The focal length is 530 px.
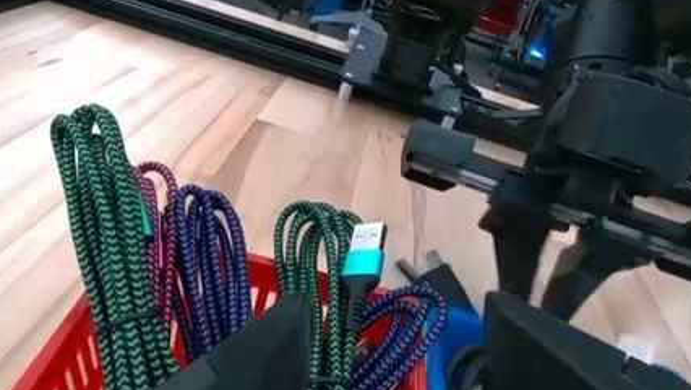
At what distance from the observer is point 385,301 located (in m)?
0.190

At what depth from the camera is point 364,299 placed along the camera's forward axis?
0.177 meters

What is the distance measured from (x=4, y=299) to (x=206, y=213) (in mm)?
115

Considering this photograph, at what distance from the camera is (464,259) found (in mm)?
349

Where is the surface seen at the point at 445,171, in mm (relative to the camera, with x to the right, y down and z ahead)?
(49, -11, 259)

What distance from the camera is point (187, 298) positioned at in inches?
6.42

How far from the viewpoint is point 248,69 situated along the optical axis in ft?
1.719

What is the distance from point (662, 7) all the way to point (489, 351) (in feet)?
0.700

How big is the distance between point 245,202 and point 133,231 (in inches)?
7.24

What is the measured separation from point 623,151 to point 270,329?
17.3 cm

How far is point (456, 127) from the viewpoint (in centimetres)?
54.2

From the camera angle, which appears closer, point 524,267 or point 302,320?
point 302,320

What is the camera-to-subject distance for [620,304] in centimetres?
35.3

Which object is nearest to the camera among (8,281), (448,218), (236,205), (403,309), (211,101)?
(403,309)

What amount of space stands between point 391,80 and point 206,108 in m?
0.192

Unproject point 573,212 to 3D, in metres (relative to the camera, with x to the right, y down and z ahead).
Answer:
(0.109, 0.008, 0.250)

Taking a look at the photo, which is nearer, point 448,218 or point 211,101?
point 448,218

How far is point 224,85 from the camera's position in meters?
0.477

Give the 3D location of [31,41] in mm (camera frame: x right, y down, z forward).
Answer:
(-259, -126, 442)

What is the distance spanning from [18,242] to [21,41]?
261 mm

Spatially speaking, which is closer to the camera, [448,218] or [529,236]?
[529,236]

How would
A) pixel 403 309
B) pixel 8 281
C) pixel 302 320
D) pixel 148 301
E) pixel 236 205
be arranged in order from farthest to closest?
pixel 236 205 → pixel 8 281 → pixel 403 309 → pixel 148 301 → pixel 302 320

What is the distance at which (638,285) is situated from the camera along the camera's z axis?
38.4cm
